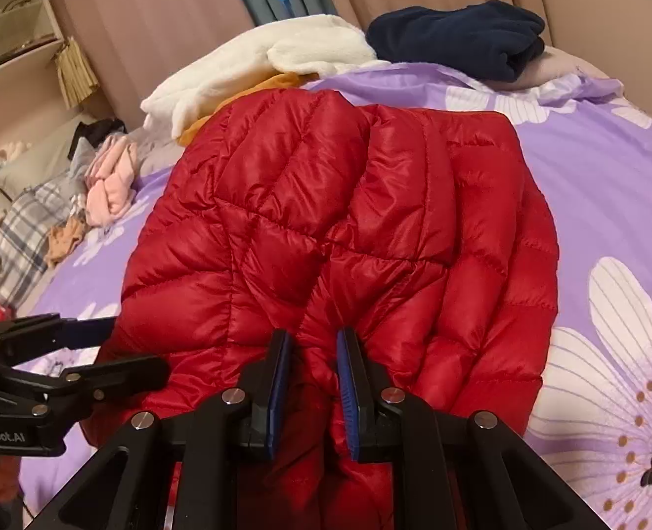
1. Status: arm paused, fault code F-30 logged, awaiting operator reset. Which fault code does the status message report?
The status message reports fault code F-30.
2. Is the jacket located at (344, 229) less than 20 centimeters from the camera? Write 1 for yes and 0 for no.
1
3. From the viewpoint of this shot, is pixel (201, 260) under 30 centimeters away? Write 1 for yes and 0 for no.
1
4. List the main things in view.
Red puffer jacket, bed with floral sheet, folded clothes, hanging tassel, black gripper jaws.
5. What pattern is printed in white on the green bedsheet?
Flowers, but the sheet is purple.
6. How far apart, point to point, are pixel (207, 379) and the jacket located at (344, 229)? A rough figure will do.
About 8 centimeters
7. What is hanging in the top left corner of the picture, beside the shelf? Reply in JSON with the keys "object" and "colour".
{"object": "tassel", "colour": "yellow"}
